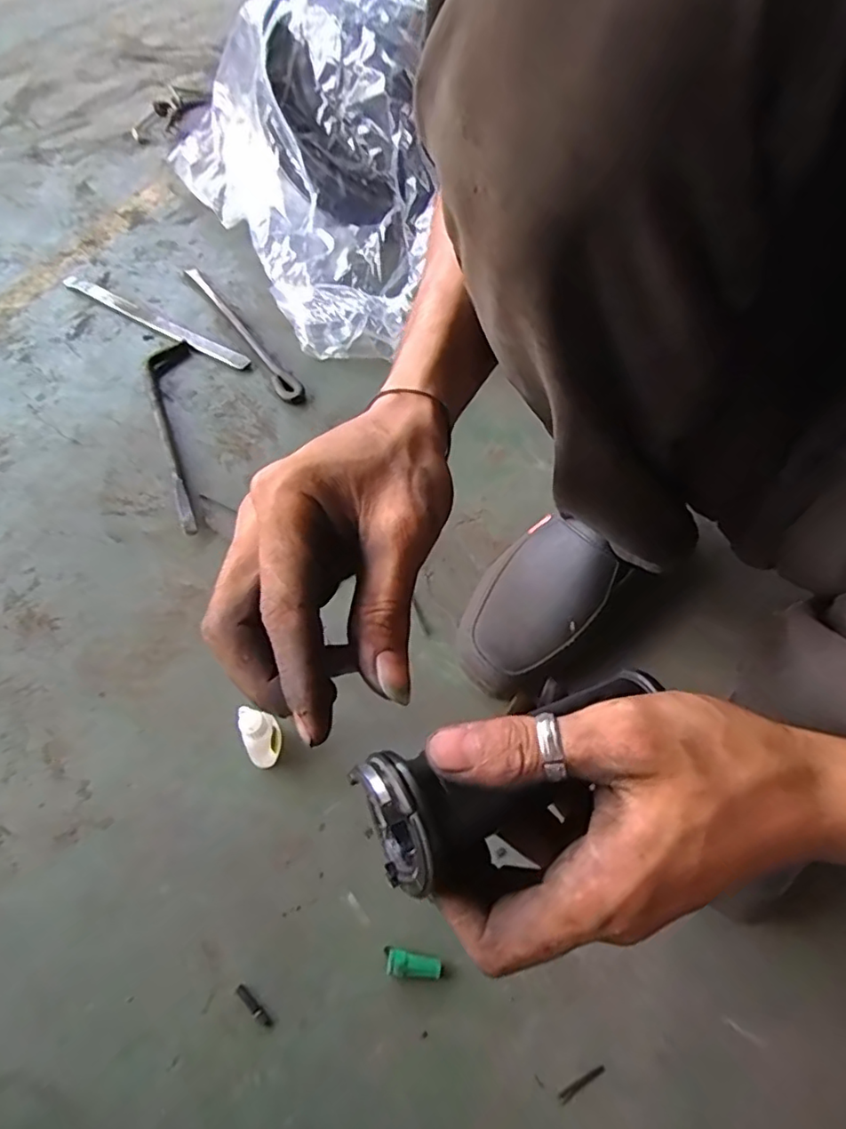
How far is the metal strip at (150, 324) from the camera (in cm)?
70.6
